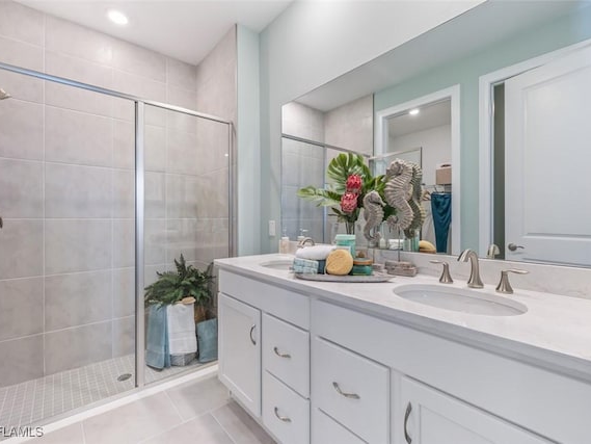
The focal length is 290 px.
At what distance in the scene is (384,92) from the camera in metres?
1.40

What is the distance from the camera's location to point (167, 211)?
2.06 meters

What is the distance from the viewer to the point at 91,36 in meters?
2.12

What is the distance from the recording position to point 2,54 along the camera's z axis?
1.80m

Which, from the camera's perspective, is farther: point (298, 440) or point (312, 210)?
point (312, 210)

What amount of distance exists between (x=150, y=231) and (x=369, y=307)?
163cm

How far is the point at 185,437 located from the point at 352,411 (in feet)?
3.16

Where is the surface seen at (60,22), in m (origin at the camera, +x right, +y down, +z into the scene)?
(-1.58, -1.34, 2.00)

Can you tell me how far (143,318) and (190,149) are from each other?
121 cm

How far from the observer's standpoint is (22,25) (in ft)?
6.12

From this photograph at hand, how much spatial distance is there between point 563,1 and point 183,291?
231 centimetres

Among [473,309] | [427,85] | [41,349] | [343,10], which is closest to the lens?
[473,309]

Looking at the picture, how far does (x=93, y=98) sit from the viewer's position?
209 centimetres

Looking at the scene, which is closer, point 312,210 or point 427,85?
point 427,85

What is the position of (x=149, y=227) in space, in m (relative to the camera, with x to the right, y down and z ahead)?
(-0.96, 0.03, 1.94)

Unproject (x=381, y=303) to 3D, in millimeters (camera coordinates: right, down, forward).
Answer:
(241, 226, 803)

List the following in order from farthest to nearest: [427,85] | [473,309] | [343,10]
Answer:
[343,10], [427,85], [473,309]

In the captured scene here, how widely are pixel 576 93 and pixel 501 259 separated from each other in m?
0.57

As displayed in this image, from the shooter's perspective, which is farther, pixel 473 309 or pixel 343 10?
pixel 343 10

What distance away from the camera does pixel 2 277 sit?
177 cm

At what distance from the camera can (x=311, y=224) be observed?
1823 mm

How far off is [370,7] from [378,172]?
0.81 metres

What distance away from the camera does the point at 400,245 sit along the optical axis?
1.33 metres
